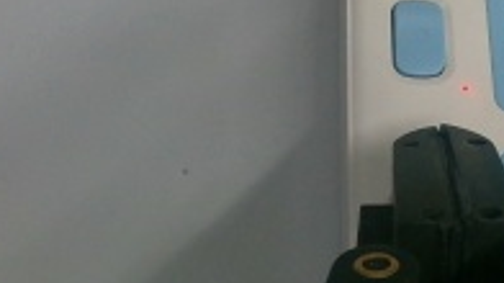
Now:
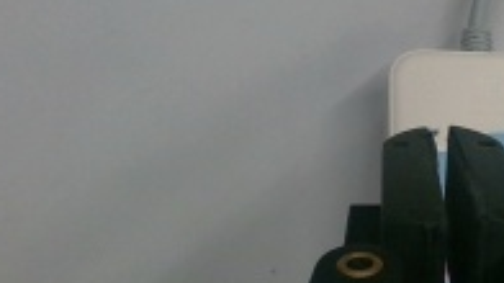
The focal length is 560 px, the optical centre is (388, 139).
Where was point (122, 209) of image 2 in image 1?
out of view
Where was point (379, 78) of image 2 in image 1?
out of view
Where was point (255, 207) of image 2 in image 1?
[158, 81]
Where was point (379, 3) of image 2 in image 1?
out of view
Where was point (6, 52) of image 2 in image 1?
out of view
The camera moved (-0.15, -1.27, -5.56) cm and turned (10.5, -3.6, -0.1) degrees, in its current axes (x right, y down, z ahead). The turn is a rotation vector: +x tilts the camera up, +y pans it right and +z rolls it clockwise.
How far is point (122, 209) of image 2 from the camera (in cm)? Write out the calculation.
Same point in image 1: out of view, so can't triangulate
Estimated depth ~ 19.6 cm
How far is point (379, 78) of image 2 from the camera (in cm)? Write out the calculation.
Same point in image 1: out of view, so can't triangulate
Estimated depth ~ 22.6 cm
